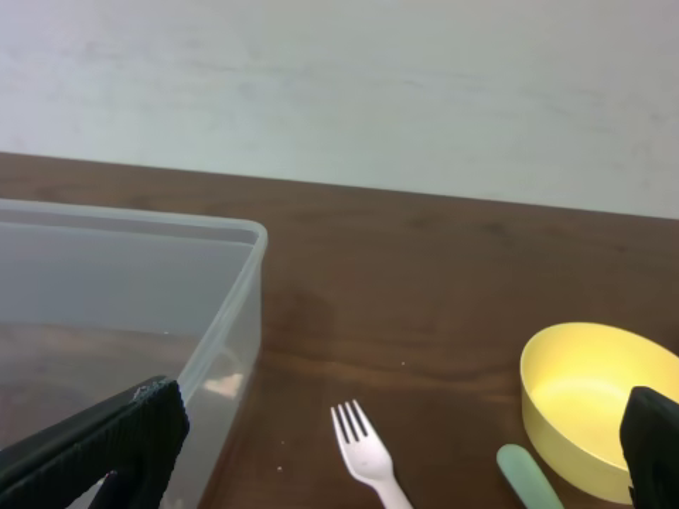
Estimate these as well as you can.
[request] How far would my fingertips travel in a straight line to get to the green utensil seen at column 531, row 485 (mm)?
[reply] Approximately 212 mm.
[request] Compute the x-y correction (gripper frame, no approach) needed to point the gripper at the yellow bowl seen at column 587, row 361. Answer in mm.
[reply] Right by 138 mm, down by 139 mm.
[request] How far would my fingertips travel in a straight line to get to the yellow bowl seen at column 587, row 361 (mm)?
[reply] Approximately 280 mm.
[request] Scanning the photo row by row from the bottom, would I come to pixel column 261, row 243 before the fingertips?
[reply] No.
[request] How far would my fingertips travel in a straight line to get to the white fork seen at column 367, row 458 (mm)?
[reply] Approximately 199 mm.
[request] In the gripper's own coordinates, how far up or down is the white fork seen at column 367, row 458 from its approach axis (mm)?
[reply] Down by 154 mm.
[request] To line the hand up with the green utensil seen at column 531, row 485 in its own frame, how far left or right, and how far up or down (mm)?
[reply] Right by 77 mm, down by 161 mm.
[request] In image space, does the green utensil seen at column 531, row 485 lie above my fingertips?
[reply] No.
